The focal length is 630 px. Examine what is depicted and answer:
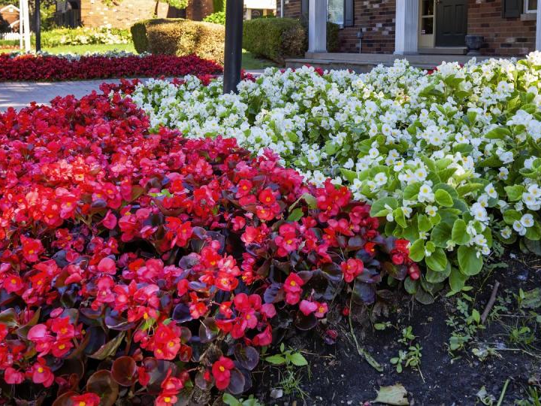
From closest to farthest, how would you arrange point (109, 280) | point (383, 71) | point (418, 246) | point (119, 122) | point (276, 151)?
1. point (109, 280)
2. point (418, 246)
3. point (276, 151)
4. point (119, 122)
5. point (383, 71)

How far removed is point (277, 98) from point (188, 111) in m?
0.71

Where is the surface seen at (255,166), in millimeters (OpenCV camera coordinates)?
(-66, -165, 2861)

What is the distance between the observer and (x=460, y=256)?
2.34 metres

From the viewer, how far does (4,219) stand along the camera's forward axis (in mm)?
2401

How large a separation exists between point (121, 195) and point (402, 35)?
9834 mm

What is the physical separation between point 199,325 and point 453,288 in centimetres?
96

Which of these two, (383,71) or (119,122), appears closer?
(119,122)

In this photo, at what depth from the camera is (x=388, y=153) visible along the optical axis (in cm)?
328

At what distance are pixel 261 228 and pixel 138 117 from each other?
3048 mm

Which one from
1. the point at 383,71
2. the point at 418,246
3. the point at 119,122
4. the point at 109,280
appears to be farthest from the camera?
the point at 383,71

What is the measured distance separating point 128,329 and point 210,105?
3.23 metres

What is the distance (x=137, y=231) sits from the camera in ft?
7.34

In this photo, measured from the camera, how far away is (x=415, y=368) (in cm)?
219

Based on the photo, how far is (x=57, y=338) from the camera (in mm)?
1757

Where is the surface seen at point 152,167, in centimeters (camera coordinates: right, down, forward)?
(-53, -16, 283)

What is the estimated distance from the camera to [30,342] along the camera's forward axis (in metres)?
1.78

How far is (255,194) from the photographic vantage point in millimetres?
2484

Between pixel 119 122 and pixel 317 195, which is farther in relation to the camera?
pixel 119 122

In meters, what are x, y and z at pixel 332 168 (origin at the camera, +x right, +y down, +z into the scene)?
(0.32, -0.18, 3.33)

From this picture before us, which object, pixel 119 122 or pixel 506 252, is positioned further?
pixel 119 122

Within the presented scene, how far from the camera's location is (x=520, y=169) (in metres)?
2.78

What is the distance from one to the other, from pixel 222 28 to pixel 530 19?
10716 mm
